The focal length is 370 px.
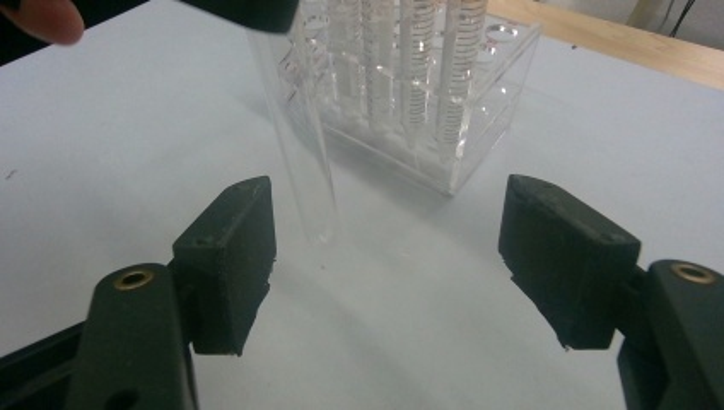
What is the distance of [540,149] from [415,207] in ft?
0.321

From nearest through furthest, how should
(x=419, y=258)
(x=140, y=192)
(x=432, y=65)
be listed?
(x=432, y=65)
(x=419, y=258)
(x=140, y=192)

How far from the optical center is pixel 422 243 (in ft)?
0.687

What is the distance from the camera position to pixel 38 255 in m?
0.215

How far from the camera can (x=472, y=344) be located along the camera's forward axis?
175 millimetres

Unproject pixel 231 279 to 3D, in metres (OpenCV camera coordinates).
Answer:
(-0.026, 0.015, 0.073)

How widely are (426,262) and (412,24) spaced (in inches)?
4.68

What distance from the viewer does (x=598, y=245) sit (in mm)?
69

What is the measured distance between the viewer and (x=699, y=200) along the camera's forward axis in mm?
217

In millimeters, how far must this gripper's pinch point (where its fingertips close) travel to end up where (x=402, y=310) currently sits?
89

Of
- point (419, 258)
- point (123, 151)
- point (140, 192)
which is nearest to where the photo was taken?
point (419, 258)

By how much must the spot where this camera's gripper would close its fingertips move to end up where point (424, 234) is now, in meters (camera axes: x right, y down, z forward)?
(0.027, 0.011, 0.100)

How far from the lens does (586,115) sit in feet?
0.867

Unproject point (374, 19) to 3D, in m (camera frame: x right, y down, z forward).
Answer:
(0.006, -0.091, 0.183)

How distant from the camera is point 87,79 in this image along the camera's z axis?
0.321 meters

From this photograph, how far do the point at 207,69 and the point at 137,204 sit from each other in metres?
0.147

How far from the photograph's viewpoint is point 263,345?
7.06 inches

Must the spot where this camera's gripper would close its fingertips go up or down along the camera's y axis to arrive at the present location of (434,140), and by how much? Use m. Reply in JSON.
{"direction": "up", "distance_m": 0.043}

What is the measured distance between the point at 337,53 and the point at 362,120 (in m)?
0.047

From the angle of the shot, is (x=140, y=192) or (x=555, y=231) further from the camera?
(x=140, y=192)

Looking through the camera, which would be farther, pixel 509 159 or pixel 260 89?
pixel 260 89

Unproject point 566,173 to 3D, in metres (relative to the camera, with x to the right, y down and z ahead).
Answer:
(0.129, -0.020, 0.234)

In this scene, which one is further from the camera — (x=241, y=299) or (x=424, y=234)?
(x=424, y=234)

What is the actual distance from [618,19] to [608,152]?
185.5 centimetres

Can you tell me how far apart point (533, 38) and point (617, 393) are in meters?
0.180

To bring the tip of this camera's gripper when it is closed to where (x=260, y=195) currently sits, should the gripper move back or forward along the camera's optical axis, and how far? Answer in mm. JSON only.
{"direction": "back", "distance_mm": 21}

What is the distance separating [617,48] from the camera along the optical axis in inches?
13.61
